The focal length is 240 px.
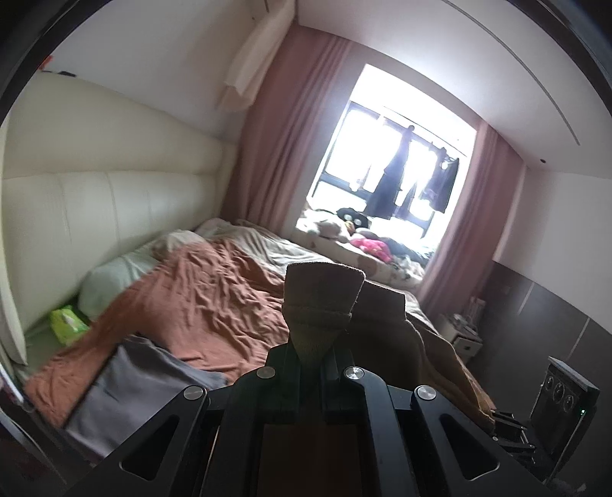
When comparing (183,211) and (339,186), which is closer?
(183,211)

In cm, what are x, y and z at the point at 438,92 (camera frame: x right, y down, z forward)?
(114.6, -151.2, 140.5)

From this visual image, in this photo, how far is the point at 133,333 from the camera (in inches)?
18.94

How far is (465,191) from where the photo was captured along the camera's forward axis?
5.358 ft

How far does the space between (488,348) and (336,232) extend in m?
1.831

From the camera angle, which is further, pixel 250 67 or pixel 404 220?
pixel 404 220

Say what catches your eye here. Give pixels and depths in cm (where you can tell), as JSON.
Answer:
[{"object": "rumpled rust-brown sheet", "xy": [214, 298], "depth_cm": 78.3}, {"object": "window", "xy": [370, 143]}, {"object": "cream headboard", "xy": [96, 199]}, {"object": "green packet", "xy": [67, 319]}, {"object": "grey garment", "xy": [134, 386], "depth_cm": 33.3}]

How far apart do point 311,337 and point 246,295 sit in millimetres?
850

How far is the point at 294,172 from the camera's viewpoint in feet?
5.225

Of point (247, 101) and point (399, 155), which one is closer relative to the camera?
point (247, 101)

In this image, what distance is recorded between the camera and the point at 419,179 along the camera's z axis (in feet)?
6.910

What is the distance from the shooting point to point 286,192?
1633 millimetres

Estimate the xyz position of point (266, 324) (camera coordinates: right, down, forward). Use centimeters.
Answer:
(-15.0, 21.6, 83.5)

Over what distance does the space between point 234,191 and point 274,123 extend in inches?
22.82

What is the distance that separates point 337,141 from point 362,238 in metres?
1.026

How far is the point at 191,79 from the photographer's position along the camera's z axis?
0.718 m

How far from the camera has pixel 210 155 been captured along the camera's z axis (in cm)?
125.1

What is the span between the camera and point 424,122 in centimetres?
179.7
